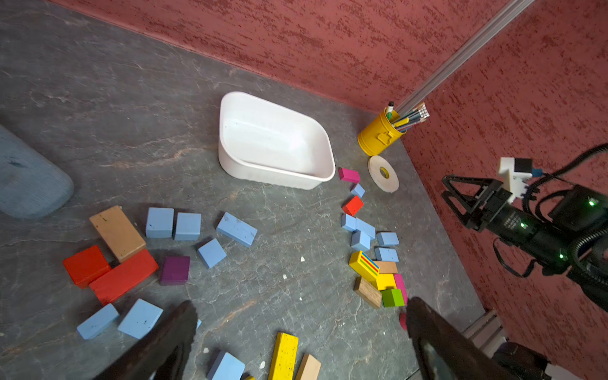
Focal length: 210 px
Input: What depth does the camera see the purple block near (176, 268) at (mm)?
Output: 269mm
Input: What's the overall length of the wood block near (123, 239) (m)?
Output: 0.062m
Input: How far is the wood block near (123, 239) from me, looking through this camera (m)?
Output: 0.255m
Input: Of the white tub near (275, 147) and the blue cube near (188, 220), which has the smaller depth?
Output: the blue cube
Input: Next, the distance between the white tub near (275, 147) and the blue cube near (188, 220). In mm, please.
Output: 249mm
